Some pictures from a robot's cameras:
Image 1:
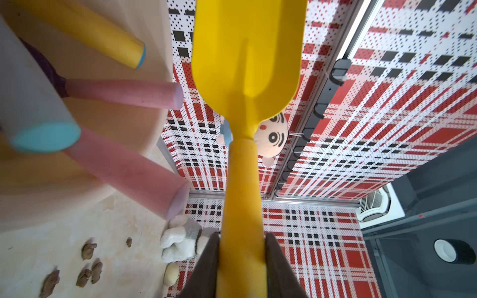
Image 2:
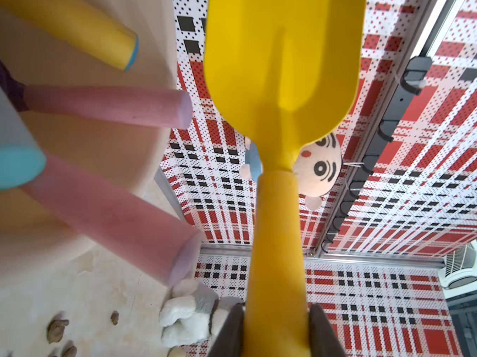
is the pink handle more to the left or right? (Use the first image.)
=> left
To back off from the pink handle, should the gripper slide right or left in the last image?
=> right
